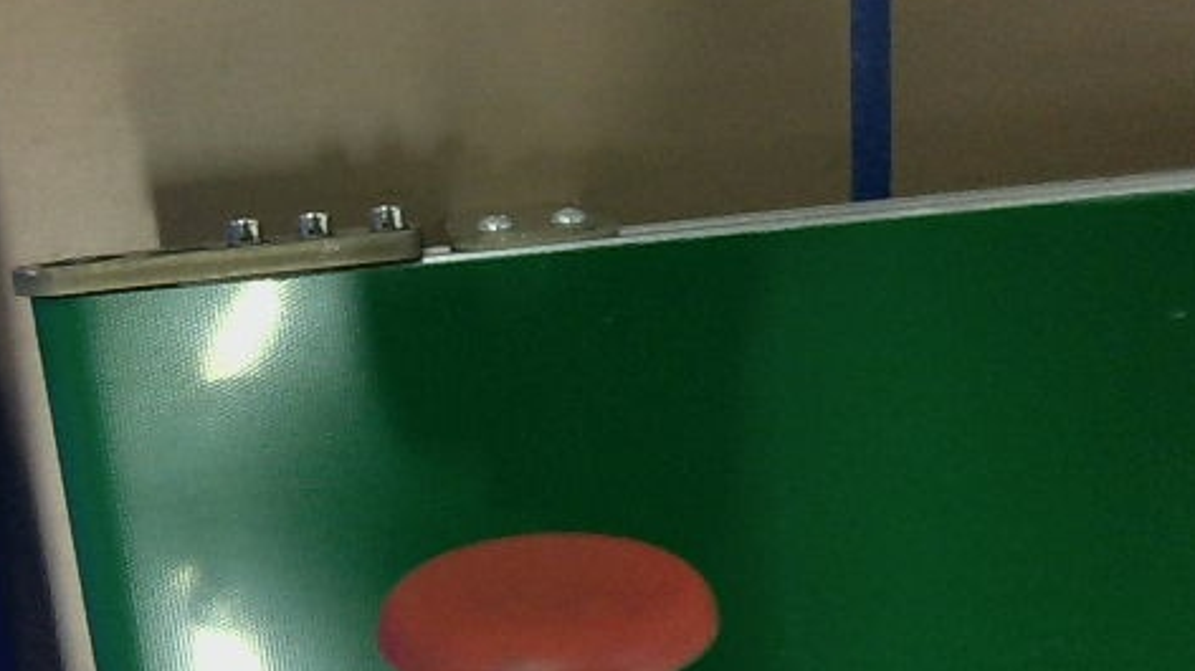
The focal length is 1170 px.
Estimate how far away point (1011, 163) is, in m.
0.289
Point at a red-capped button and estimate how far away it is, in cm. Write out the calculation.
Position in the image: (548, 629)
Edges: (381, 629), (715, 629)
Size in pixels = 715 - 381 = 334 px
Real size: about 4.3 cm
Distance from the camera = focal length * real size / size in pixels = 1170 * 4.3 / 334 = 15.1 cm
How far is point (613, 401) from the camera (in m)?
0.233
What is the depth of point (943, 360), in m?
0.233
